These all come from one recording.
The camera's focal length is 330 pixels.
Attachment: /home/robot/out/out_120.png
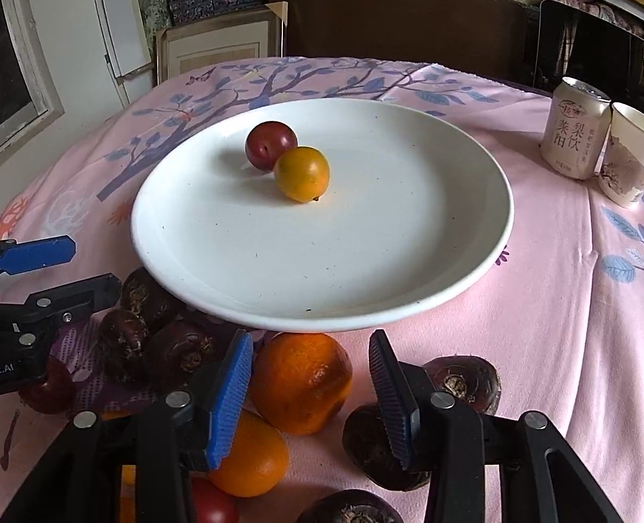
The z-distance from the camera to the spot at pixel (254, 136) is 23 cm.
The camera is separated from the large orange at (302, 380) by 11 cm.
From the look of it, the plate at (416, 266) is 18 cm from the camera.
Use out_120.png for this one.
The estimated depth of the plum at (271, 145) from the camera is 23 cm.
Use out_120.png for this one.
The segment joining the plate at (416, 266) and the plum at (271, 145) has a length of 14 cm.
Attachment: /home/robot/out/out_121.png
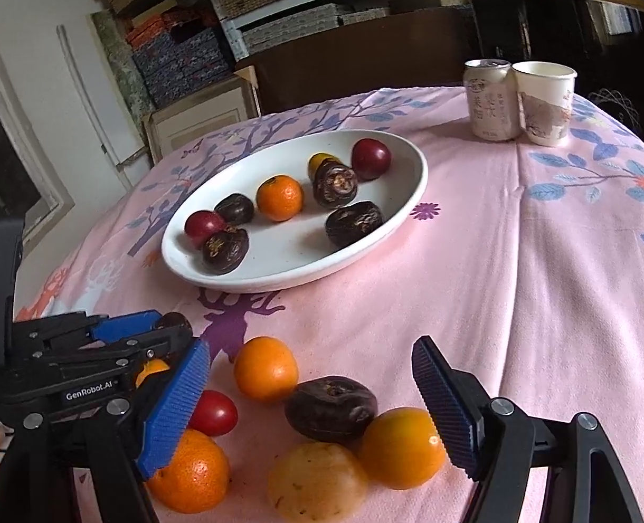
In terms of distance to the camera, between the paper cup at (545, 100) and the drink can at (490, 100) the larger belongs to the drink can.
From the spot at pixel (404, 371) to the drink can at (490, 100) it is 30 cm.
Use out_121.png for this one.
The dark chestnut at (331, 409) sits 13 cm from the camera.
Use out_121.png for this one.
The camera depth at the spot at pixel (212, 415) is 15 cm.
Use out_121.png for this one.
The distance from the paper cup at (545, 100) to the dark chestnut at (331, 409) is 34 cm.
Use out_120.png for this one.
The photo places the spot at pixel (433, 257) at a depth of 18 cm.
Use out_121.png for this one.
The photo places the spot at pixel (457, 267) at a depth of 21 cm.
